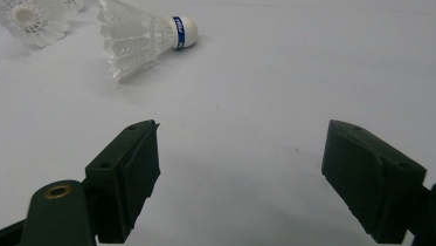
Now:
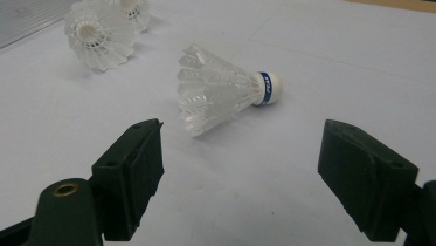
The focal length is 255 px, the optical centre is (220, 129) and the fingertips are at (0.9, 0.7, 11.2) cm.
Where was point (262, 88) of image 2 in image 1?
[175, 29]
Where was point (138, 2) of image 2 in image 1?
out of view
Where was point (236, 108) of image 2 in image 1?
[156, 52]
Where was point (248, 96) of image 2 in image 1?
[164, 39]
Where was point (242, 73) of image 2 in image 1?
[155, 18]
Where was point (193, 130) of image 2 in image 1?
[118, 76]
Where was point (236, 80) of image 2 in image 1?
[151, 26]
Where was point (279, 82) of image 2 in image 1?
[193, 24]
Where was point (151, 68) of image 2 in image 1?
[86, 38]
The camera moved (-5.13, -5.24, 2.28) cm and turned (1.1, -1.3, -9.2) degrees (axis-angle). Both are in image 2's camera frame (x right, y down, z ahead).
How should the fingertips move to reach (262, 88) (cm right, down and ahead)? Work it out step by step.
In image 1: (175, 29)
Lens distortion: small
Corrected for the turn = (175, 29) rotated by (-1.1, 1.3, 9.2) degrees = (197, 30)
Shift in x = 197 - 262 = -65 px
Pixels from centre = 197 - 220 = -23 px
Depth = (focal length * move right - pixels from centre * move ahead) / shift = (255 * (-5.13) - (-23) * 2.28) / (-65) = (-1308.15 - (-52.44)) / (-65) = -1255.71 / (-65) = 19.3 cm
Right of the camera = (x - centre x) * depth / focal length = (262 - 220) * 19.3 / 255 = 3.2 cm
Down from the camera = (y - centre y) * depth / focal length = (88 - 129) * 19.3 / 255 = -3.1 cm
From the fingertips = (right, down, depth) - fingertips = (3.2, -3.1, 19.3) - (0.9, 0.7, 11.2) = (2.3, -3.8, 8.1) cm
Between the fingers? no
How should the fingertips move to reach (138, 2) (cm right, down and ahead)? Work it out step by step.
In image 1: out of view, so can't triangulate
Depth ~ 29.5 cm
Right of the camera ~ -9.6 cm
Down from the camera ~ -14.8 cm
From the fingertips = (right, down, depth) - fingertips = (-9.6, -14.8, 29.5) - (0.9, 0.7, 11.2) = (-10.5, -15.5, 18.3) cm
Between the fingers? no
